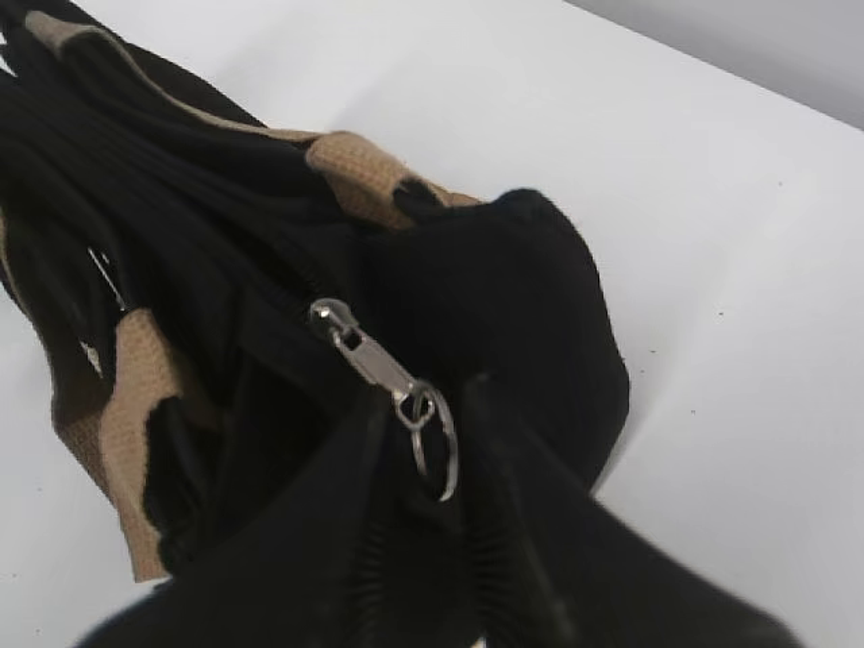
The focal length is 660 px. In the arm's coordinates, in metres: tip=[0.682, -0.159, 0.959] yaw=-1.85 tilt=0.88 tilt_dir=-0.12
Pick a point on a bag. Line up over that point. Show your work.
Bag: at (328, 498)
Where the gripper would land: (503, 537)
Error right in the image ≈ -0.006 m
Error up in the image ≈ -0.016 m (measured parallel to the ground, though from here the point appears above the landing spot)
Image right, in the arm's axes = (cos(yaw), sin(yaw)) = (cos(-1.85), sin(-1.85)) = (-0.276, -0.961)
Image up, in the arm's axes = (-sin(yaw), cos(yaw)) = (0.961, -0.276)
Move = error right × image right + error up × image up = -0.006 × (-0.276, -0.961) + (-0.016) × (0.961, -0.276) = (-0.014, 0.010) m
Goal = tip + move = (0.682, -0.159) + (-0.014, 0.010) = (0.668, -0.149) m
Length of the move = √((-0.014)² + 0.010²) = 0.017 m
Lined up already (within 0.02 m)? 0.017 < 0.02, so yes
